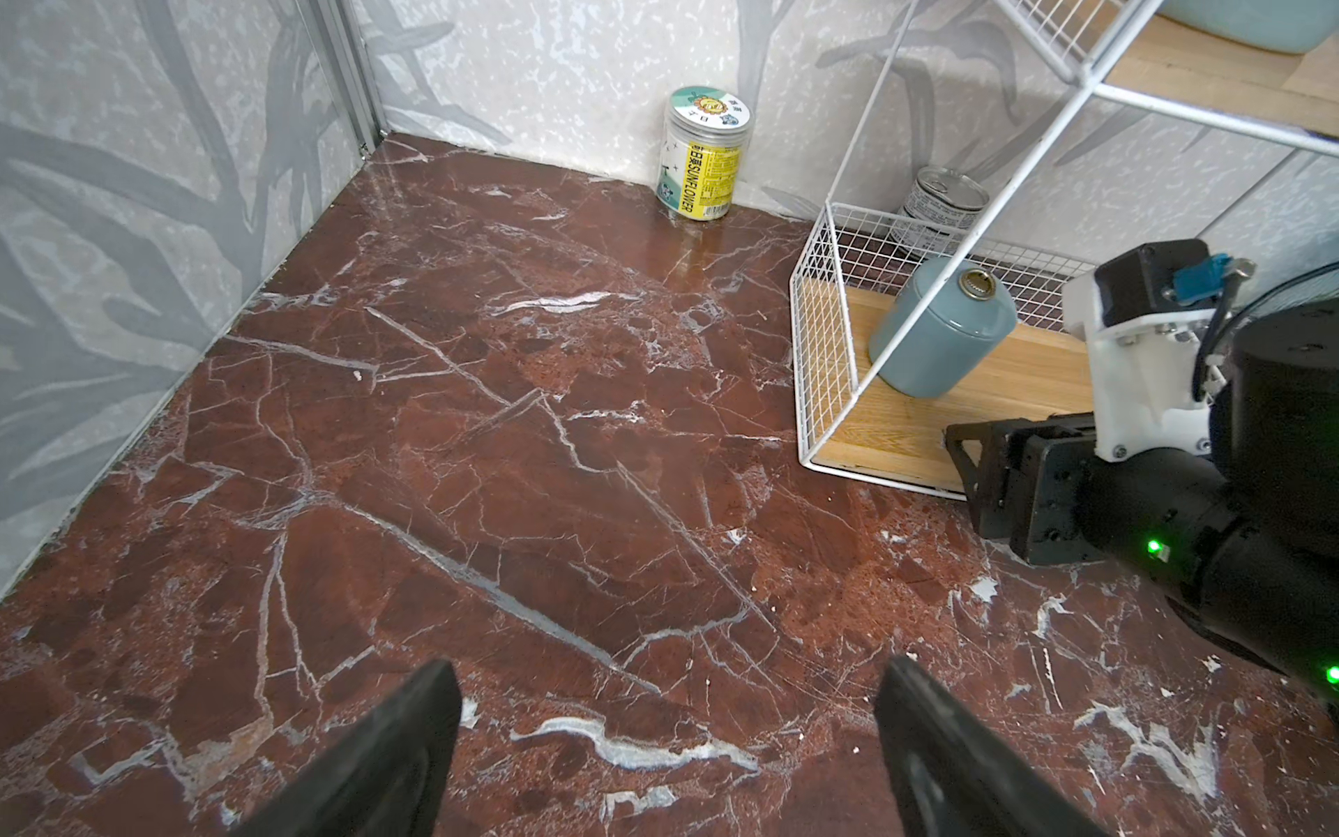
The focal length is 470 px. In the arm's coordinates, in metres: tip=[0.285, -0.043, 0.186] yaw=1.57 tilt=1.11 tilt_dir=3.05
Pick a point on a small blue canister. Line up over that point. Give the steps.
Small blue canister: at (969, 318)
Where the gripper would land: (605, 742)
Offset right in the image ≈ 0.225 m
Offset up in the image ≈ 0.223 m
Image right, in the arm's axes = (cos(yaw), sin(yaw)) = (cos(1.57), sin(1.57)) = (0.001, 1.000)
Image up, in the arm's axes = (-sin(yaw), cos(yaw)) = (-1.000, 0.001)
Move = offset right × image right + offset up × image up = 0.225 × (0.001, 1.000) + 0.223 × (-1.000, 0.001) = (-0.223, 0.225) m
Target = tip + move = (0.285, -0.043) + (-0.223, 0.225) = (0.062, 0.182) m
Length of the move = √((-0.223)² + 0.225²) = 0.317 m
Already lined up (within 0.02 m)? 0.317 ≥ 0.02, so no
